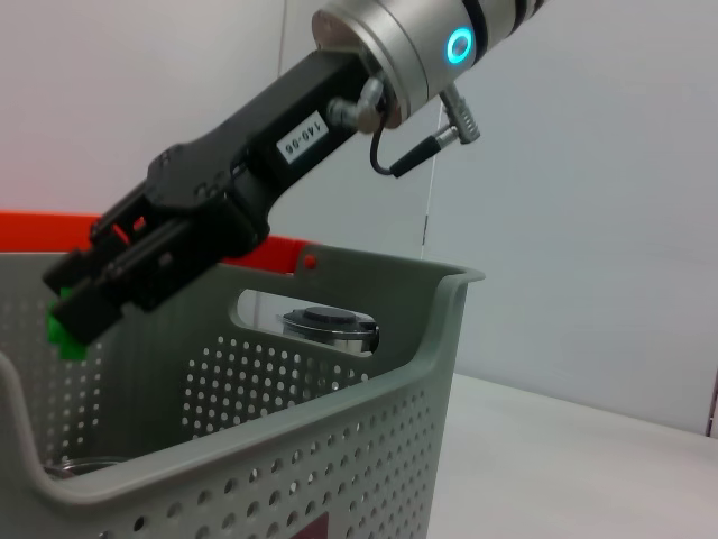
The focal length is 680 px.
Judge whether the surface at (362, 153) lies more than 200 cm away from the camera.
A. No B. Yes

A

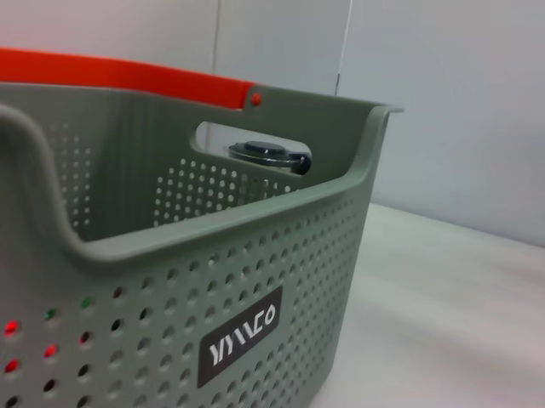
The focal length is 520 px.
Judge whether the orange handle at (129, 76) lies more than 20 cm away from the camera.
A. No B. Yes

B

